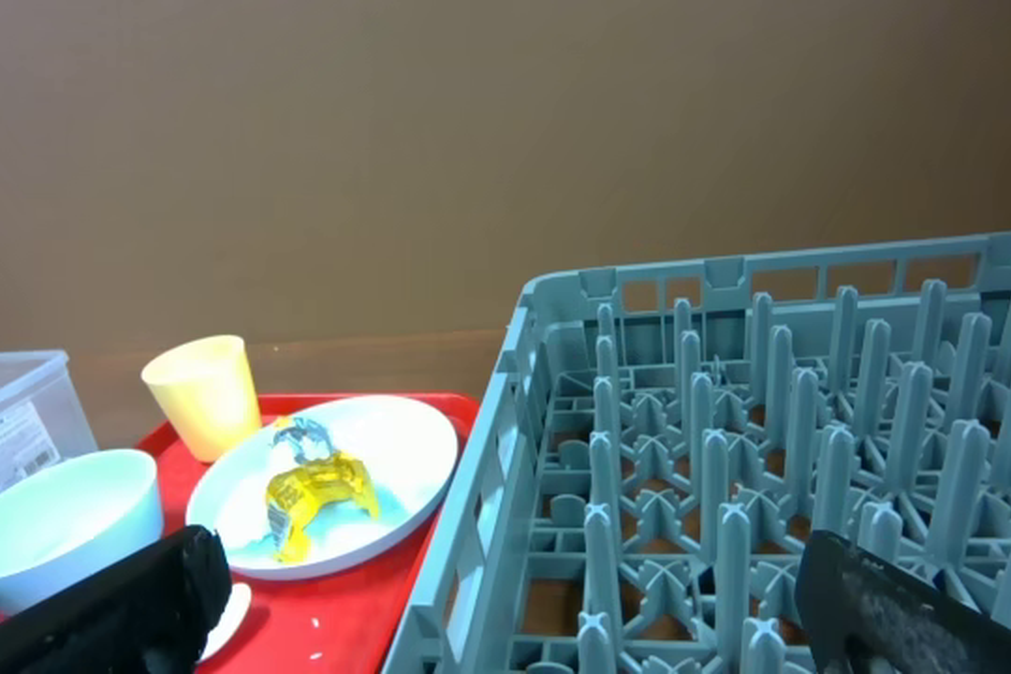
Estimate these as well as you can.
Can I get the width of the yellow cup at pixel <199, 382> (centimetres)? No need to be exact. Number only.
7
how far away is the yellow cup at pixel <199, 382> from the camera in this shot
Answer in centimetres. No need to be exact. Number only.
44
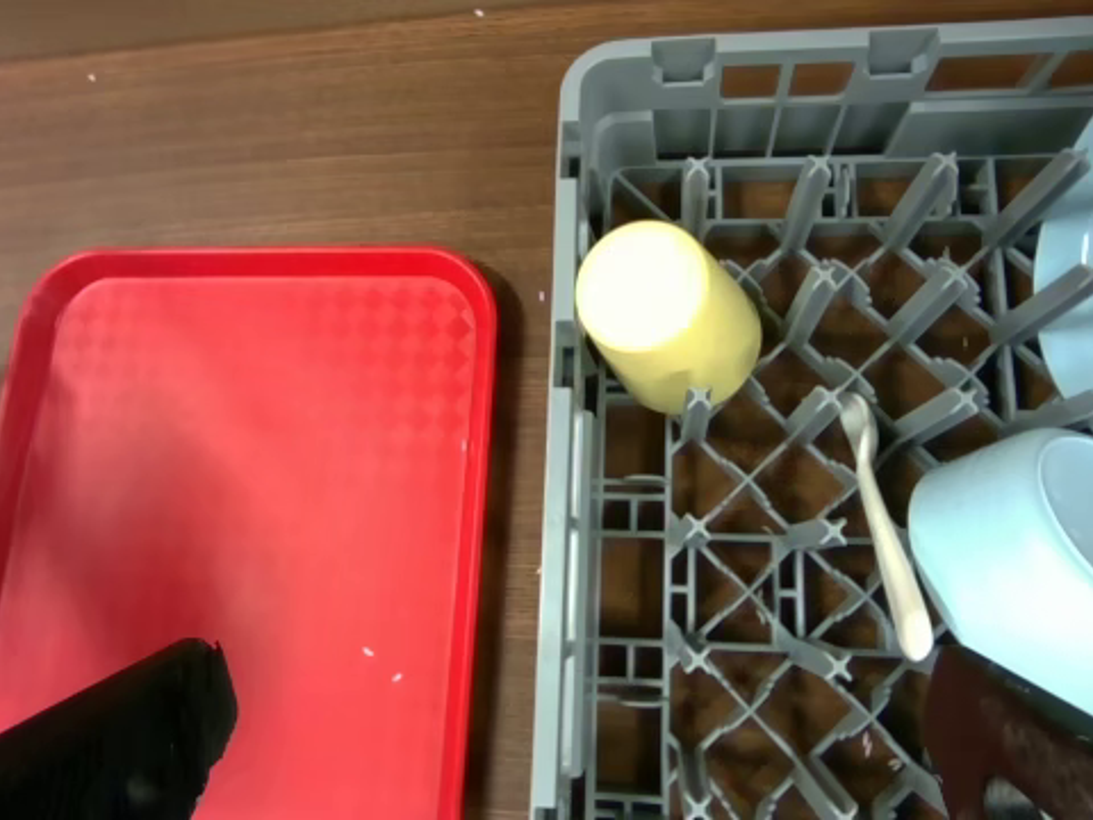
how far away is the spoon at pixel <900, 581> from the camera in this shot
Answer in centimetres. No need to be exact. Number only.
28
